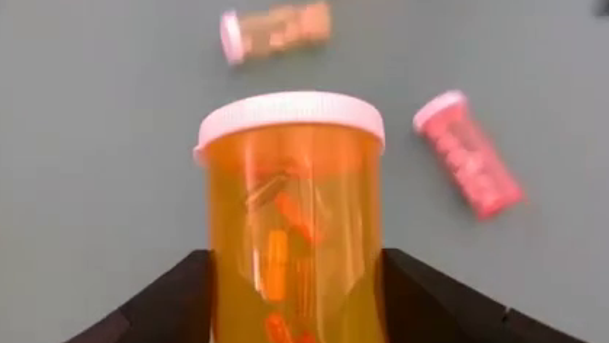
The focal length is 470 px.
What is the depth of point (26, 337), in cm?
21.3
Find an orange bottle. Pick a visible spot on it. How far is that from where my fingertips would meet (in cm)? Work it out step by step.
Where the fingertips would meet: pixel (293, 267), depth ≈ 10.9 cm
Orange bottle: pixel (288, 272), depth ≈ 8.7 cm
Ahead = object depth − fingertip depth = 8.7 − 10.9 = -2.2 cm
Right of the fingertips ≈ -0.3 cm
Down from the fingertips ≈ -0.3 cm
Straight-line distance = √(ahead² + right² + down²) = √((-2.2)² + (-0.3)² + (-0.3)²) = 2.2 cm
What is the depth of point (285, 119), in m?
0.091
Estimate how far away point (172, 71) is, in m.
0.281
